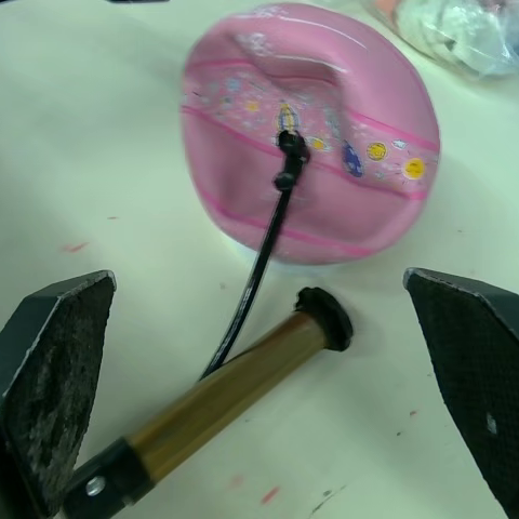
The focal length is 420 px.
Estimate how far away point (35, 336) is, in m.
0.065
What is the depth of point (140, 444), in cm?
22.0
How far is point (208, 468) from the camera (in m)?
0.244
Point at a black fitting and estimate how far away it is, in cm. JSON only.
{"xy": [325, 310], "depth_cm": 27.5}
